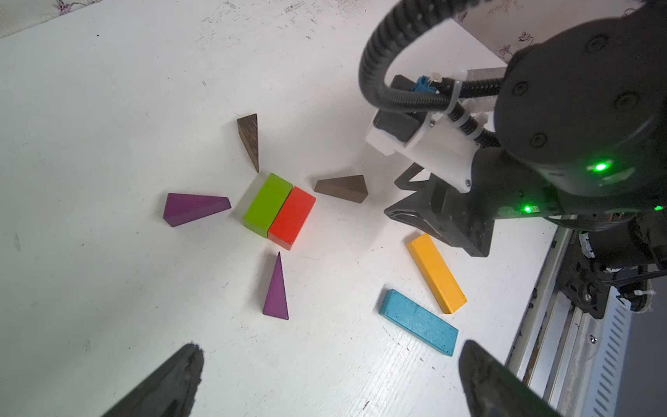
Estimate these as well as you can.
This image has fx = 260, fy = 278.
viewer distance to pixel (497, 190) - 19.9 cm
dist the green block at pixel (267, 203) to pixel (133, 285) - 15.0 cm
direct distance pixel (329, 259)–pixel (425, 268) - 11.9 cm
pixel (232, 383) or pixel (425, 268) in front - pixel (232, 383)
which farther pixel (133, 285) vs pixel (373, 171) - pixel (373, 171)
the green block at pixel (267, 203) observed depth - 28.7 cm
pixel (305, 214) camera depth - 29.3 cm
